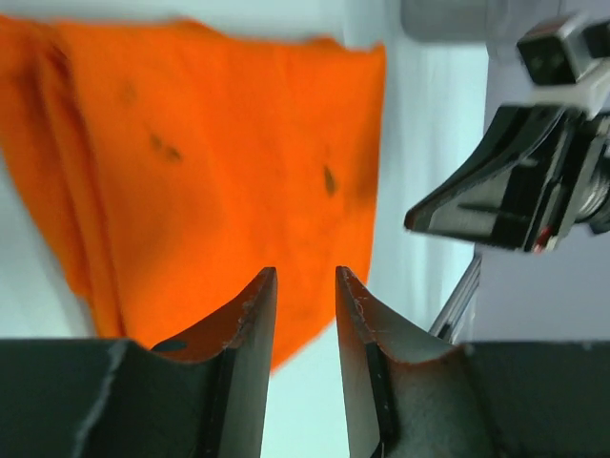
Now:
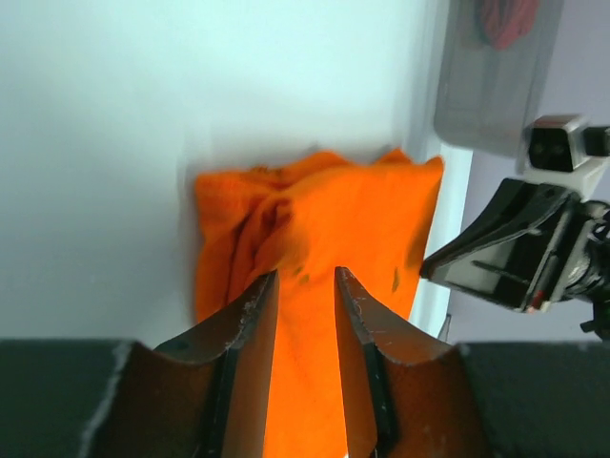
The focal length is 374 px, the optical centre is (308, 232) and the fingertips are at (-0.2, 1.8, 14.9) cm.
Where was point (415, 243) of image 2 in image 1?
[359, 141]
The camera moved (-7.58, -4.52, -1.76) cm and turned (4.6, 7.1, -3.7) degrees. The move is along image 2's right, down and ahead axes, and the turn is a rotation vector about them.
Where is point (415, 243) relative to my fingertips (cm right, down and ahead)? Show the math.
Same point in image 1: (359, 141)
Lens distortion: small
Corrected for the turn = (359, 141) rotated by (-4.6, -7.1, 3.7) degrees = (317, 175)
Shift in x = 317 - 415 = -98 px
Pixels from centre = 317 - 308 = 9 px
Depth = (focal length · move right - pixels from centre · move ahead) / shift = (374 · (-7.58) - 9 · (-1.76)) / (-98) = (-2834.92 - (-15.84)) / (-98) = -2819.08 / (-98) = 28.8 cm
Right of the camera = (x - centre x) · depth / focal length = (415 - 308) · 28.8 / 374 = 8.2 cm
Down from the camera = (y - centre y) · depth / focal length = (243 - 232) · 28.8 / 374 = 0.8 cm
Offset = (right, down, depth) - fingertips = (8.2, 0.8, 28.8) - (-0.2, 1.8, 14.9) = (8.4, -1.0, 13.9) cm
Between the fingers? no
